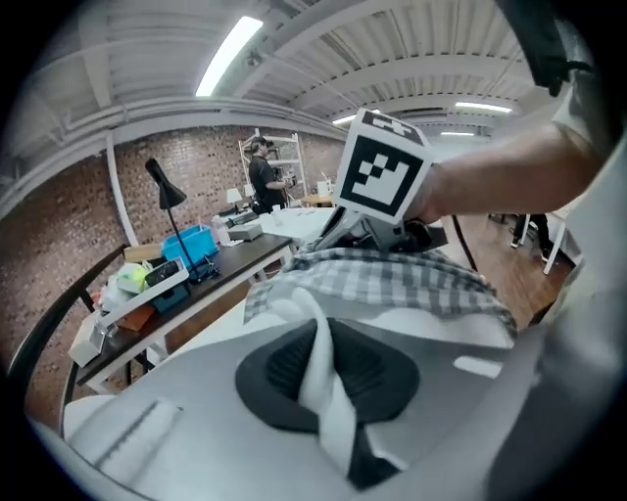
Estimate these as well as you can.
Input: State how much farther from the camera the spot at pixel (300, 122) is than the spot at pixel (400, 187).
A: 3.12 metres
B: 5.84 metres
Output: A
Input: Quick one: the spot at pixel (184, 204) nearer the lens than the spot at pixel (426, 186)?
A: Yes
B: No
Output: B
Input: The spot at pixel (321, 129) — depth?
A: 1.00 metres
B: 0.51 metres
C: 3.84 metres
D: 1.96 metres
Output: C
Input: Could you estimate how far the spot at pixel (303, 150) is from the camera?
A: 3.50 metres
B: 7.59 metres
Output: A
